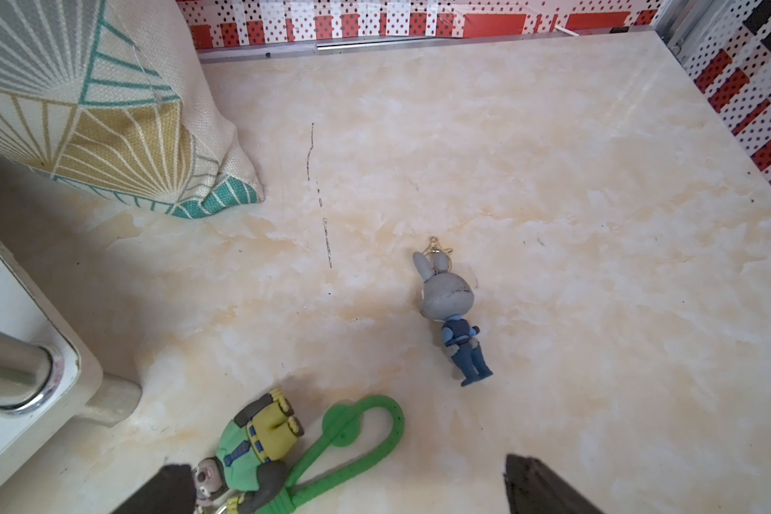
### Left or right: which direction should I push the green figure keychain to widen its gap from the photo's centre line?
left

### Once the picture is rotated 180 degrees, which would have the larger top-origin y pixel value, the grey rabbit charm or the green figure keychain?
the grey rabbit charm

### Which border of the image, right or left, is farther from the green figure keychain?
right

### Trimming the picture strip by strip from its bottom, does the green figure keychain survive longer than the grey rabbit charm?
no

